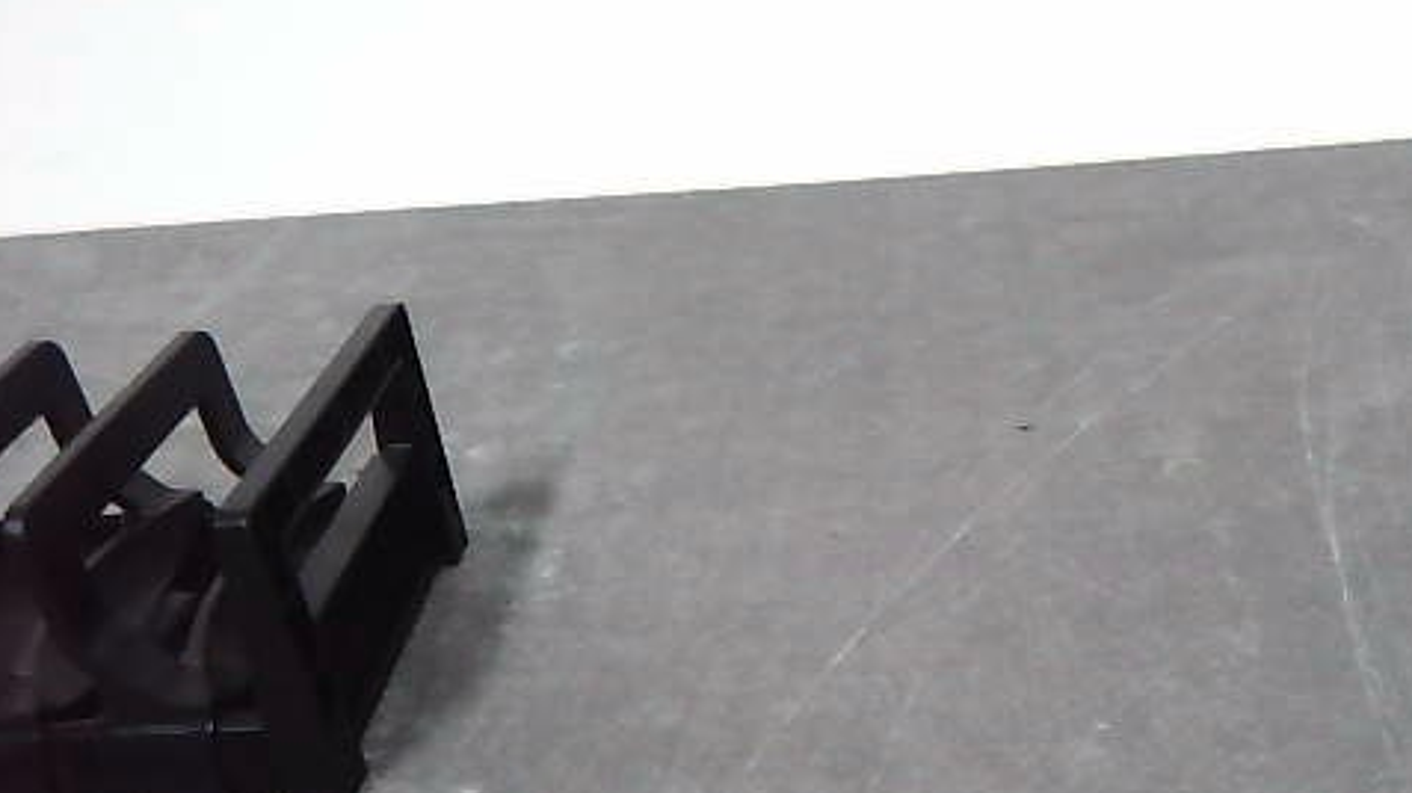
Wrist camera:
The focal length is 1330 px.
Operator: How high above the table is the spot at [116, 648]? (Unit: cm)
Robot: 4.0
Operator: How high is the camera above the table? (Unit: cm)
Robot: 20.8
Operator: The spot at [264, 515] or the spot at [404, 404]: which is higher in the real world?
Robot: spot at [264, 515]
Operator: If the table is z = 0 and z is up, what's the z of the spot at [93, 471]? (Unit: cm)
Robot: 6.9
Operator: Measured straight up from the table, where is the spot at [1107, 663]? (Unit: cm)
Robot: 0.0
